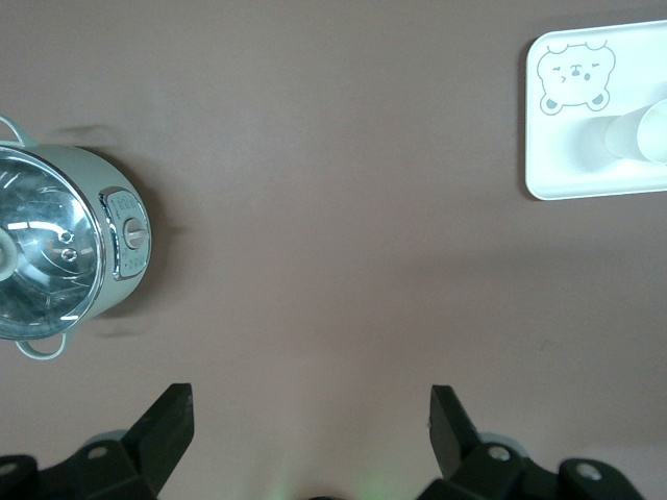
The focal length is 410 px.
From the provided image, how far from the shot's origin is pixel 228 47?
0.553 m

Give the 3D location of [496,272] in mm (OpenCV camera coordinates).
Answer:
(240, 27, 606)

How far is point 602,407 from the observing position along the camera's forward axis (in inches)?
25.47

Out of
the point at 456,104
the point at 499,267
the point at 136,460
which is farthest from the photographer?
the point at 499,267

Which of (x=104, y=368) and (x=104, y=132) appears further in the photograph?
(x=104, y=368)

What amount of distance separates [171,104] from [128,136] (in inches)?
3.16

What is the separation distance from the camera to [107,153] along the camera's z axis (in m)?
0.589

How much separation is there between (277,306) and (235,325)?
7.6cm

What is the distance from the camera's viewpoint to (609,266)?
0.598m

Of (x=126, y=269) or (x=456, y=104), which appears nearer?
(x=126, y=269)

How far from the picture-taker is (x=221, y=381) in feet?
2.163

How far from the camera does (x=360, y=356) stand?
0.642 m

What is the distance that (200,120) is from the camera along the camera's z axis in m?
0.574

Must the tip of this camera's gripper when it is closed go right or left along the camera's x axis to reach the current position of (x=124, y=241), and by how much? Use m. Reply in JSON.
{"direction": "left", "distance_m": 0.257}

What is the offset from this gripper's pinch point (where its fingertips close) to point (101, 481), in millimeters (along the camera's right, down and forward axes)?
(-46, -8, -68)

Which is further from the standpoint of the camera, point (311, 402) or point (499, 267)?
point (311, 402)

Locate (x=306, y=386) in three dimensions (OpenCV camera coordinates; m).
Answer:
(-0.049, 0.215, 0.656)

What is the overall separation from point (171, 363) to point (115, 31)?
1.631 ft

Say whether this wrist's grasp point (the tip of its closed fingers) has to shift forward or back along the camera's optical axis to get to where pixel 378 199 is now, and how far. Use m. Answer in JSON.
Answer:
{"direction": "forward", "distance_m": 0.425}

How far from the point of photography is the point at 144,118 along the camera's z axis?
576 millimetres

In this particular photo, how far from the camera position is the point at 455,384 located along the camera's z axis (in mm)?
647

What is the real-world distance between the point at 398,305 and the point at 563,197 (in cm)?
28.2

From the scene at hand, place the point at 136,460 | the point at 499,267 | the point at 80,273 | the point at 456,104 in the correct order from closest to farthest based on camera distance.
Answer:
the point at 136,460 < the point at 80,273 < the point at 456,104 < the point at 499,267

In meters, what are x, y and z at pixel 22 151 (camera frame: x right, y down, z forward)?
(-0.356, -0.117, 0.453)

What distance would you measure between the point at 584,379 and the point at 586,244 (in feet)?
0.725

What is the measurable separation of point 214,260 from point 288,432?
0.313 metres

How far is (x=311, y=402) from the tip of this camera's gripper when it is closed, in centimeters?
53.0
